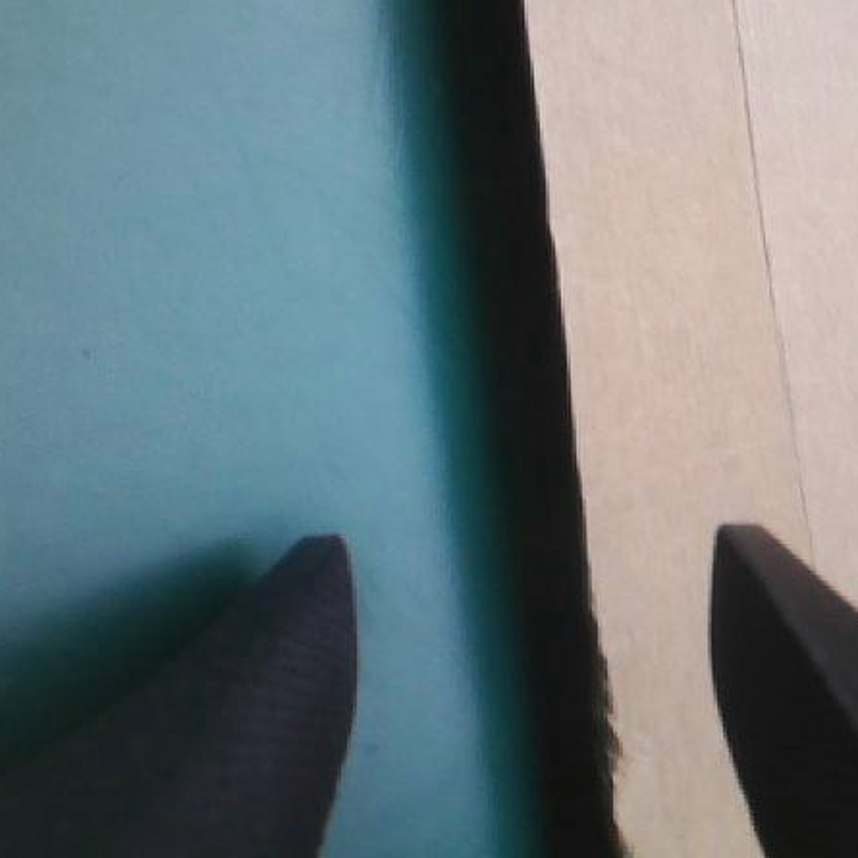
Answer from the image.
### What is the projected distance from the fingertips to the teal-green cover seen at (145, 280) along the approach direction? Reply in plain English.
Around 0.011m to go.

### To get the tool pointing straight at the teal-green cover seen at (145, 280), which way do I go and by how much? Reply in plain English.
Shift 0.047m left and 0.038m up.

